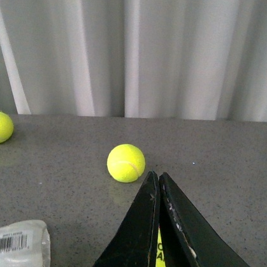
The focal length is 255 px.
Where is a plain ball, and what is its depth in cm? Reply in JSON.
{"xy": [125, 163], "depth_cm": 42.9}
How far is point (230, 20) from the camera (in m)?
0.511
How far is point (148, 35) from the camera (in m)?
0.540
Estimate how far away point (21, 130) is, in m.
0.607
